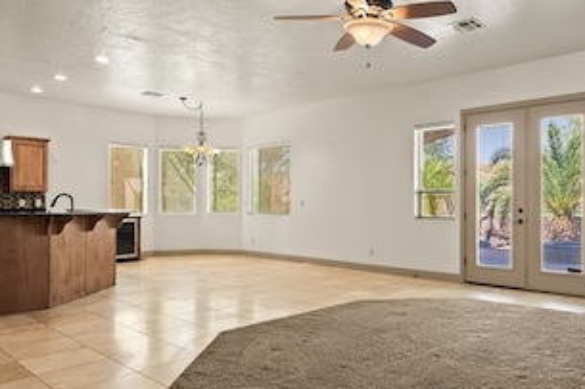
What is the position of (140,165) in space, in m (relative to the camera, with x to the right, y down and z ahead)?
(-3.03, -0.62, 11.09)

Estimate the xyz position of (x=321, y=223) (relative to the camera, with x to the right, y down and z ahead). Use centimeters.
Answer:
(65, 54, 907)

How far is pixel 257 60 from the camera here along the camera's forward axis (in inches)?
254

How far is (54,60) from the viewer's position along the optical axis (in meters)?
7.06

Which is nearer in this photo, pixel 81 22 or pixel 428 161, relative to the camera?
pixel 81 22

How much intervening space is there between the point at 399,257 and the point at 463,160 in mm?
1970

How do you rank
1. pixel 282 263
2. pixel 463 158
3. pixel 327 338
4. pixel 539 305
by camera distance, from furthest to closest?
pixel 282 263 > pixel 463 158 > pixel 539 305 > pixel 327 338

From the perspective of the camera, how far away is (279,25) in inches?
203

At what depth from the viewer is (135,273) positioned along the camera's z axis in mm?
8761

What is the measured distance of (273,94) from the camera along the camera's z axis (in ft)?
28.0

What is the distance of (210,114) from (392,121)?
447cm

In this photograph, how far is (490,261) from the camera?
20.8 ft

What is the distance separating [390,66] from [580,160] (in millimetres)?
2846

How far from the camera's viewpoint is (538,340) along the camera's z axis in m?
3.71

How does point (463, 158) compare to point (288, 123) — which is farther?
point (288, 123)

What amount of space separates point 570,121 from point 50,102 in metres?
9.10

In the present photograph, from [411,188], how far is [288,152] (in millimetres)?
3293

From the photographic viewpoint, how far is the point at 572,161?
5.41 metres

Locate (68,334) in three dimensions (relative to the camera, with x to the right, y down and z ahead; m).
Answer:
(-1.90, 1.25, 4.79)

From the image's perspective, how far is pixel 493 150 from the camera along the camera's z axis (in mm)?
6307

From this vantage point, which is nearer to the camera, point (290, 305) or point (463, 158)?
point (290, 305)

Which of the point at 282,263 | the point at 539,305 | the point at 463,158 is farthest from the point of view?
the point at 282,263

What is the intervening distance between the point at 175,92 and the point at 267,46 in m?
3.28
